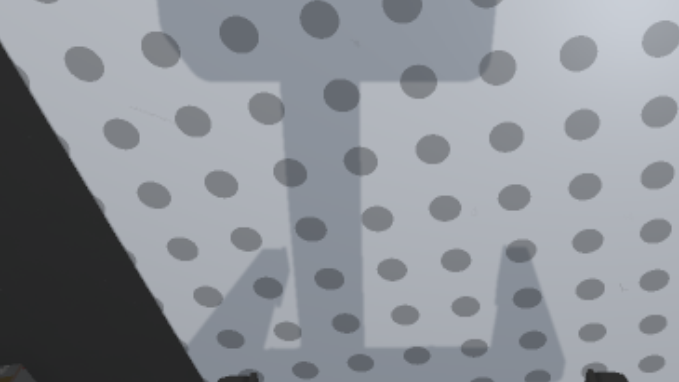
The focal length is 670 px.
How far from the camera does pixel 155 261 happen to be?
0.791 feet

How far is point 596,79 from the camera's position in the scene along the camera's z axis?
186mm

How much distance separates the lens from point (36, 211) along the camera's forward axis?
1036mm

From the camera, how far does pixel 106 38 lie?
19.5 cm

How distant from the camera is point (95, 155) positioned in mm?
218

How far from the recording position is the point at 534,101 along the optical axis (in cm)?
19.2

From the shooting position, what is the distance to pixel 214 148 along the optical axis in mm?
212

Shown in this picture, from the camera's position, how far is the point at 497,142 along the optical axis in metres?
0.20

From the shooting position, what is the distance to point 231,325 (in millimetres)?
256
